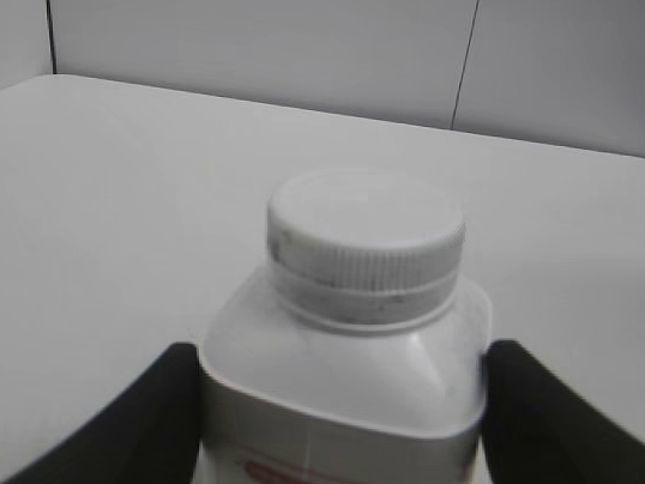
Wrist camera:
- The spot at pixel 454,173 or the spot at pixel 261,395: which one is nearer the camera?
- The spot at pixel 261,395
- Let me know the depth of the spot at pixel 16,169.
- 422 millimeters
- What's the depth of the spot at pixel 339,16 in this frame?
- 523 millimeters
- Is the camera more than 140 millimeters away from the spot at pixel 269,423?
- No
